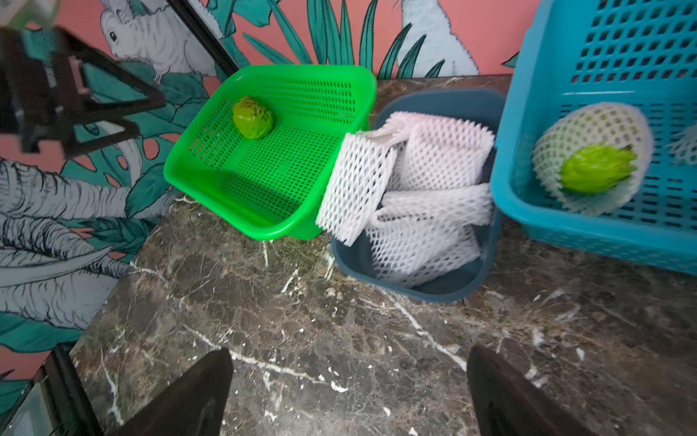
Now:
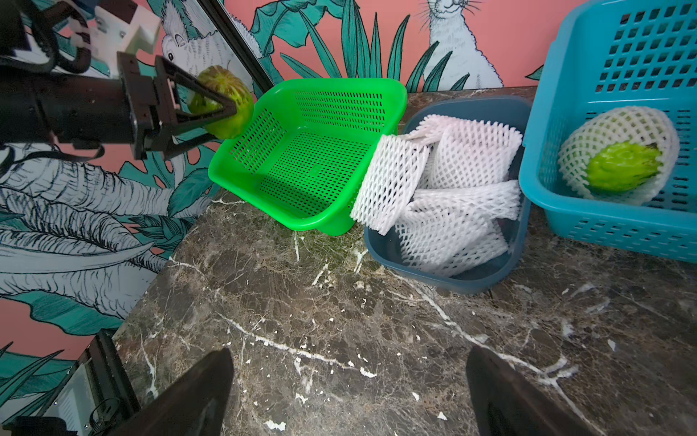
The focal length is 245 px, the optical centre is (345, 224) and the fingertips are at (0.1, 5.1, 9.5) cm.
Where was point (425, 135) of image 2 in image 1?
[392, 134]
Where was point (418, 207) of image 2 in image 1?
[386, 215]
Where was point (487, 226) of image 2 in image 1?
[458, 234]
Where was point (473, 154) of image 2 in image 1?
[443, 156]
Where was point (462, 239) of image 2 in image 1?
[432, 248]
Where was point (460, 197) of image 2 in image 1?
[431, 202]
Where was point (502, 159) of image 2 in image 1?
[473, 161]
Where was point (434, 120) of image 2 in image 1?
[400, 119]
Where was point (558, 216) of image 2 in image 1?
[529, 227]
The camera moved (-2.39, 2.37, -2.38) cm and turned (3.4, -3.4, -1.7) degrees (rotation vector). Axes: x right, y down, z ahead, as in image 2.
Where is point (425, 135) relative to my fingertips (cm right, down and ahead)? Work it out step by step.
Match in image 1: (392, 134)
Lens distortion: small, but non-square pixels can throw off triangulation
Depth ≈ 26.2 cm
Right of the camera ≈ 8.6 cm
Down from the camera ≈ -8.8 cm
Offset = (right, down, depth) - fingertips = (8.6, -8.8, 26.2) - (0.1, 5.1, 9.5) = (8.5, -13.9, 16.7) cm
Would closing now pinch that exact spot? no
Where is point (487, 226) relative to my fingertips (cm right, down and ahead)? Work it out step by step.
Match in image 1: (458, 234)
Lens distortion: small
Without the rotation = (458, 234) rotated by (-3.4, 3.4, 1.7) degrees = (476, 253)
Parallax in y = 253 - 226 = 27 px
Pixels from centre = 253 - 224 = 29 px
Depth = (focal length × move down - pixels from centre × move ahead) / parallax = (245 × 2.37 - 29 × (-2.38)) / 27 = (580.65 - (-69.02)) / 27 = 649.67 / 27 = 24.1 cm
Right of the camera = (x - centre x) × depth / focal length = (487 - 345) × 24.1 / 245 = 14.0 cm
Down from the camera = (y - centre y) × depth / focal length = (226 - 224) × 24.1 / 245 = 0.2 cm
Offset = (right, down, depth) - fingertips = (14.0, 0.2, 24.1) - (0.1, 5.1, 9.5) = (13.9, -4.9, 14.6) cm
Would closing now pinch that exact spot? no
